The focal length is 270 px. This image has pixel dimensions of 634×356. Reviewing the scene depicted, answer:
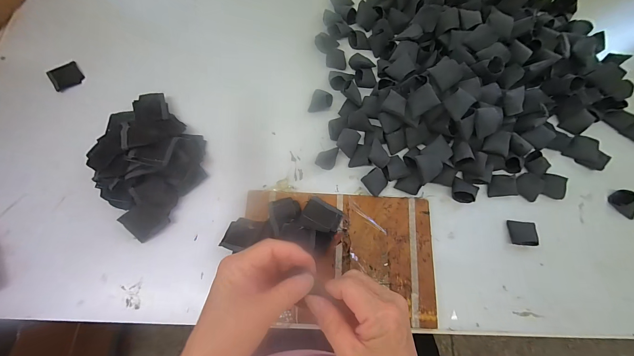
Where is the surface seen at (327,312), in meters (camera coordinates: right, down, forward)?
(0.008, 0.109, 0.218)

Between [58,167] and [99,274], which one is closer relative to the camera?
[99,274]

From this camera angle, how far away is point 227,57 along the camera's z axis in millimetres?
562

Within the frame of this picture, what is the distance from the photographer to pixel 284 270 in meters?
0.223

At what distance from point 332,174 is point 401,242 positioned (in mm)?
146

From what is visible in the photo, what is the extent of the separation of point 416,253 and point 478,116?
0.214 m

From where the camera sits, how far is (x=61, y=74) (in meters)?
0.471

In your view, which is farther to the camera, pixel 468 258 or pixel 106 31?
pixel 106 31

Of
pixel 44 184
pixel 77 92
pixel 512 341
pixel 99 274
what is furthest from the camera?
pixel 512 341

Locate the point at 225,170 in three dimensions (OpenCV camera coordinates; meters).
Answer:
(-0.145, -0.012, 0.424)

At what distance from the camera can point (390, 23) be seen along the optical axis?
0.500 metres

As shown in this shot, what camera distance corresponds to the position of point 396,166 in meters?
0.419

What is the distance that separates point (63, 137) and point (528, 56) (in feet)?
2.475

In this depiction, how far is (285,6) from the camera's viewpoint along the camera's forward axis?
0.600m

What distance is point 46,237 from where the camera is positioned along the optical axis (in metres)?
0.389

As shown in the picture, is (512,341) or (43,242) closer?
(43,242)

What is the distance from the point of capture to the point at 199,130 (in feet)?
1.472

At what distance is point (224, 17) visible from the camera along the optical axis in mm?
556

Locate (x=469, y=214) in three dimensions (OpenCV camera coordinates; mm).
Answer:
(235, 57, 413)

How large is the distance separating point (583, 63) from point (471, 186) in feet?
0.971

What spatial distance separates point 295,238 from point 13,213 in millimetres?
424

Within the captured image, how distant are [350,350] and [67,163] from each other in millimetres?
498

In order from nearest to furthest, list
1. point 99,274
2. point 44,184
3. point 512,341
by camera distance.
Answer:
point 99,274
point 44,184
point 512,341
